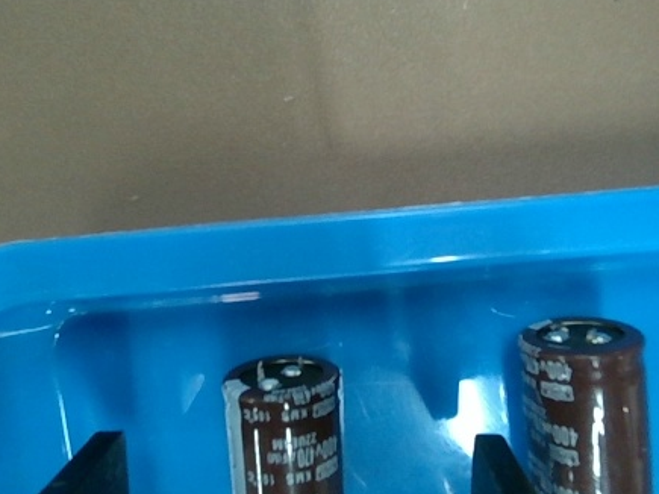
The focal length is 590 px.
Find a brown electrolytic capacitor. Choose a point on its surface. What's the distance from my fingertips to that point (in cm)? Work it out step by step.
Where the fingertips would meet: pixel (299, 466), depth ≈ 16.4 cm
Brown electrolytic capacitor: pixel (585, 400), depth ≈ 13.9 cm
Forward = object depth − fingertip depth = 13.9 − 16.4 = -2.5 cm
Right of the fingertips ≈ 6.9 cm
Down from the fingertips ≈ -2.5 cm
Straight-line distance = √(forward² + right² + down²) = √((-2.5)² + 6.9² + (-2.5)²) = 7.8 cm
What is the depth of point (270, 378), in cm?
14.8
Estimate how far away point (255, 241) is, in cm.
12.7
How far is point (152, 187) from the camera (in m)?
0.159
